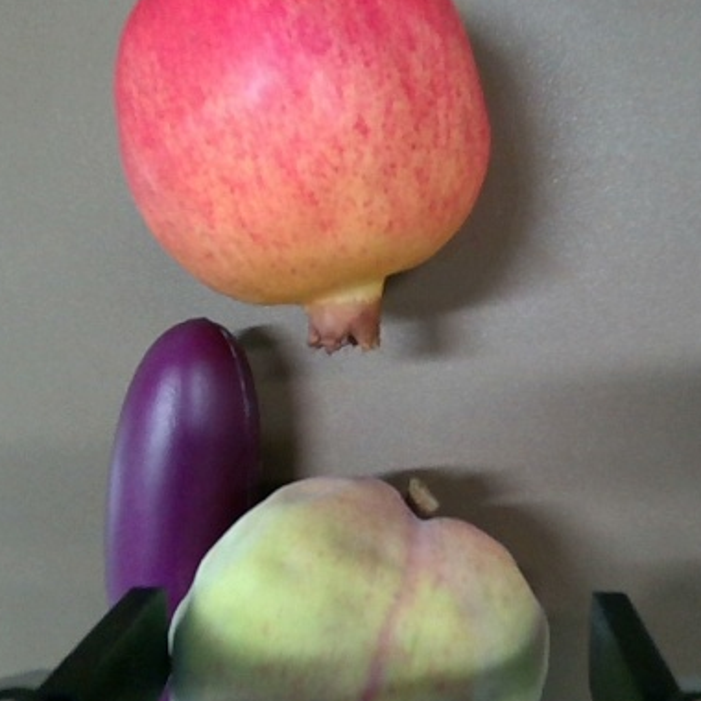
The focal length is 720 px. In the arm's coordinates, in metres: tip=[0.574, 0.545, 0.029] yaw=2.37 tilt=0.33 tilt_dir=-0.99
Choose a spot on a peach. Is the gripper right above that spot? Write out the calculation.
Peach: at (356, 641)
Spot straight below the gripper: (387, 607)
Error right in the picture ~ 0.007 m, ignoring height (the point only appears left of the landing spot because of the viewpoint)
Error up in the picture ~ 0.008 m, ignoring height (the point only appears below the landing spot because of the viewpoint)
Picture right, in the arm's axes = (cos(yaw), sin(yaw)) = (cos(2.37), sin(2.37)) = (-0.717, 0.697)
Picture up, in the arm's axes = (-sin(yaw), cos(yaw)) = (-0.697, -0.717)
Move = error right * picture right + error up * picture up = 0.007 * (-0.717, 0.697) + 0.008 * (-0.697, -0.717) = (-0.011, -0.001) m
Goal = tip + move = (0.574, 0.545) + (-0.011, -0.001) = (0.563, 0.544) m
Distance to move = sqrt((-0.011)**2 + (-0.001)**2) = 0.011 m
Lined up (within 0.02 m)? 0.011 < 0.02, so yes
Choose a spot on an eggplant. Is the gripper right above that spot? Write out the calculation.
Eggplant: at (181, 454)
Spot straight below the gripper: (387, 607)
Error right in the picture ~ -0.048 m
Error up in the picture ~ 0.035 m
Picture right, in the arm's axes = (cos(yaw), sin(yaw)) = (cos(2.37), sin(2.37)) = (-0.717, 0.697)
Picture up, in the arm's axes = (-sin(yaw), cos(yaw)) = (-0.697, -0.717)
Move = error right * picture right + error up * picture up = -0.048 * (-0.717, 0.697) + 0.035 * (-0.697, -0.717) = (0.010, -0.059) m
Goal = tip + move = (0.574, 0.545) + (0.010, -0.059) = (0.584, 0.486) m
Distance to move = sqrt(0.010**2 + (-0.059)**2) = 0.060 m
Lined up (within 0.02 m)? 0.060 >= 0.02, so no
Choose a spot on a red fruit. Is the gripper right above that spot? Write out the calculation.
Red fruit: at (301, 107)
Spot straight below the gripper: (387, 607)
Error right in the picture ~ 0.001 m
Error up in the picture ~ 0.102 m
Picture right, in the arm's axes = (cos(yaw), sin(yaw)) = (cos(2.37), sin(2.37)) = (-0.717, 0.697)
Picture up, in the arm's axes = (-sin(yaw), cos(yaw)) = (-0.697, -0.717)
Move = error right * picture right + error up * picture up = 0.001 * (-0.717, 0.697) + 0.102 * (-0.697, -0.717) = (-0.072, -0.072) m
Goal = tip + move = (0.574, 0.545) + (-0.072, -0.072) = (0.502, 0.473) m
Distance to move = sqrt((-0.072)**2 + (-0.072)**2) = 0.102 m
Lined up (within 0.02 m)? 0.102 >= 0.02, so no
